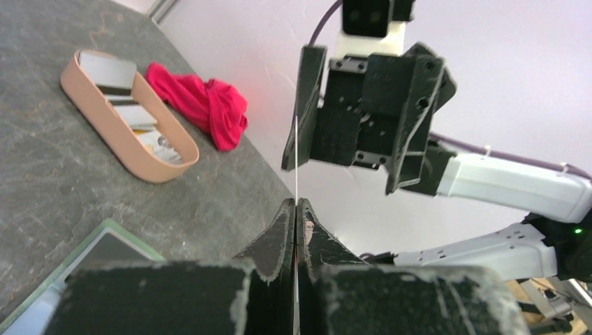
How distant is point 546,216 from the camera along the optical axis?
1.183ft

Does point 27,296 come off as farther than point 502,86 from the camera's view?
No

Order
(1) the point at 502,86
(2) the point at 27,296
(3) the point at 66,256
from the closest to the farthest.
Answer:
(2) the point at 27,296
(3) the point at 66,256
(1) the point at 502,86

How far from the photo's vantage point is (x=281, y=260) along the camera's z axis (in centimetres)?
7.6

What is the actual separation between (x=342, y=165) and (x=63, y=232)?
25.3cm

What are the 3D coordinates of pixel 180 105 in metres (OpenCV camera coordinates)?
(-0.216, -0.113, 0.542)

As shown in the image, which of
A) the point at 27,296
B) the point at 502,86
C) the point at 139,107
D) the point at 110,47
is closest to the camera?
the point at 27,296

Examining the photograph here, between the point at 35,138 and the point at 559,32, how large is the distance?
84.3 cm

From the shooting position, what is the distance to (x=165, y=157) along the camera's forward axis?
41.6 centimetres

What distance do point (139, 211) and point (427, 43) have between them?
2.036 ft

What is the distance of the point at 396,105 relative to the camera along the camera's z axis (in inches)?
10.06

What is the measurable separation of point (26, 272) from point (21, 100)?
0.632ft

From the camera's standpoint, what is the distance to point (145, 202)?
35.6 centimetres

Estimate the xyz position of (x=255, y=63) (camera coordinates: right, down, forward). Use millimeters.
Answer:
(-110, -255, 736)

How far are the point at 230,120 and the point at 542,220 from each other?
51.5 cm

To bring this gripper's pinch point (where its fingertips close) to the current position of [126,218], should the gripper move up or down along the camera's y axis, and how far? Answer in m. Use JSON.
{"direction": "down", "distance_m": 0.036}

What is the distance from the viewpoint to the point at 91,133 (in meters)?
0.358

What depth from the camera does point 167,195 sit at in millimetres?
393

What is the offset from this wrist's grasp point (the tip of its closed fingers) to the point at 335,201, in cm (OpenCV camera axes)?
(8.8, 6.3, 60.6)

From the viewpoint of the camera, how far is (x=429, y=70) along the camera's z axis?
0.776 ft

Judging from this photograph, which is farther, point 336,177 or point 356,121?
point 336,177

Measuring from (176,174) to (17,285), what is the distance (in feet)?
0.654

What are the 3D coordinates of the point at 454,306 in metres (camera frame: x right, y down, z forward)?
(0.016, 0.014, 0.031)

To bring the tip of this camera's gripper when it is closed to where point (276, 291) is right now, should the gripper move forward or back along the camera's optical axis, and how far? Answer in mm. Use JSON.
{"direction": "back", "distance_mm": 107}

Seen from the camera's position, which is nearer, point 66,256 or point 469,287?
point 469,287

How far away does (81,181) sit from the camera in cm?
30.8

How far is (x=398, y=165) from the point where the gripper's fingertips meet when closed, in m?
0.083
